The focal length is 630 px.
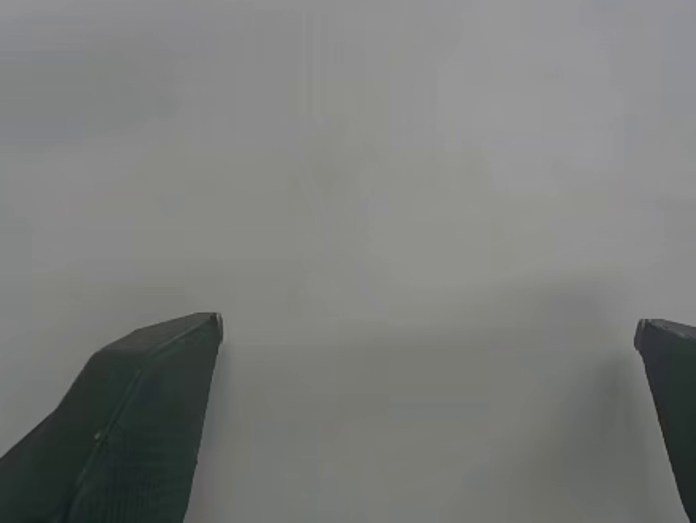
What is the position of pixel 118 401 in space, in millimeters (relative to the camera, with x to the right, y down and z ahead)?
(-24, 15, 67)

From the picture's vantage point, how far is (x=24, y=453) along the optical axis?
62mm

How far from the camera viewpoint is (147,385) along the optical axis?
0.071 meters

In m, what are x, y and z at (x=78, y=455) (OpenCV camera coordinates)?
(-0.026, 0.019, 0.061)

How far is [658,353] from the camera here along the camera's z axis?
87 millimetres

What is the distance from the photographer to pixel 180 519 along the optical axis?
0.078 meters

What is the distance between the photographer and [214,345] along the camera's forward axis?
9.5cm

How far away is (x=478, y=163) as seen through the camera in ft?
0.389

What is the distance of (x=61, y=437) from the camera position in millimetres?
63

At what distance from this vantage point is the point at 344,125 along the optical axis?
0.406 feet

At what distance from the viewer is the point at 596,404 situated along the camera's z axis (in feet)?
0.330
